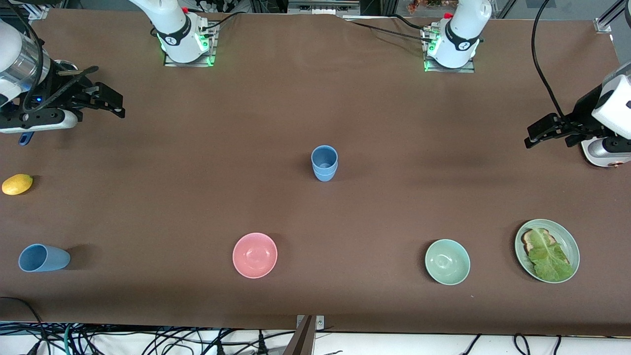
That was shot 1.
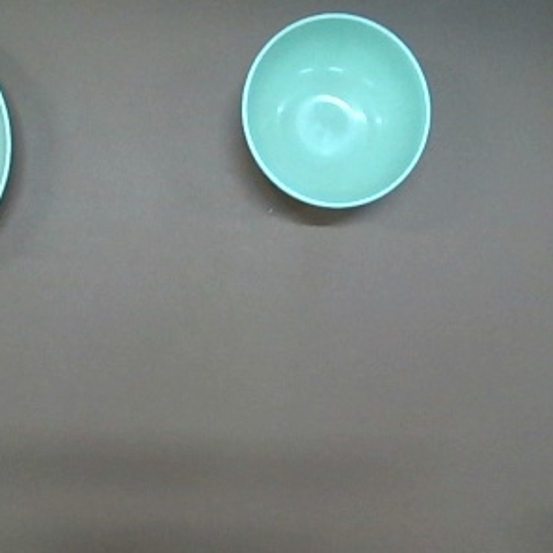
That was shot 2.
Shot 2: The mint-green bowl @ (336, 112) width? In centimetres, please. 13.6
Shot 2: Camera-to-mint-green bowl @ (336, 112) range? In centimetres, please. 54.4
